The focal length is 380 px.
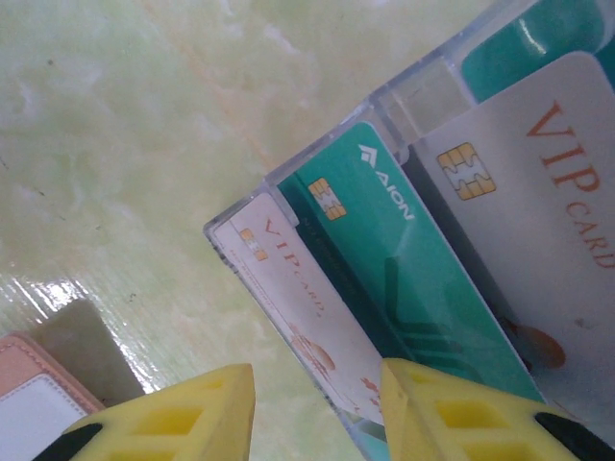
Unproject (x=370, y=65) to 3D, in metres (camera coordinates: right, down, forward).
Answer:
(0.023, -0.063, 0.141)

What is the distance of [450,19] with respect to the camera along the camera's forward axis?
0.14 metres

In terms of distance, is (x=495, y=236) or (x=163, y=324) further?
(x=163, y=324)

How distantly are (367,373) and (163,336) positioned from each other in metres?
0.08

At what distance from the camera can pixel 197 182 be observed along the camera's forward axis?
14.1cm

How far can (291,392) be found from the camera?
0.15 m

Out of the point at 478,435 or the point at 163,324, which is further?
the point at 163,324

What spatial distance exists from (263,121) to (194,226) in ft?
0.16

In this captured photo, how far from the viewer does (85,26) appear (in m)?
0.13

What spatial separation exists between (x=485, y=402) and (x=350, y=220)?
4.8cm

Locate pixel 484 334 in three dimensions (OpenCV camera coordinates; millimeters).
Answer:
(38, 23, 82)

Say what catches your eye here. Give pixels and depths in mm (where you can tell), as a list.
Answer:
- clear plastic box (404,105)
- teal card (384,250): 90 mm
- bigger white VIP card (538,193): 67 mm

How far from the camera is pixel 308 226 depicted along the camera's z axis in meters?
0.11

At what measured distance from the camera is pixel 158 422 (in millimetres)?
71

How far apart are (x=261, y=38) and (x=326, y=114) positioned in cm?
3.6

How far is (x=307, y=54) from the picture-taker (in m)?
0.14

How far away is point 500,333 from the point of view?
0.08 m

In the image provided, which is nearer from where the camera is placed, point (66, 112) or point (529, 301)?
point (529, 301)
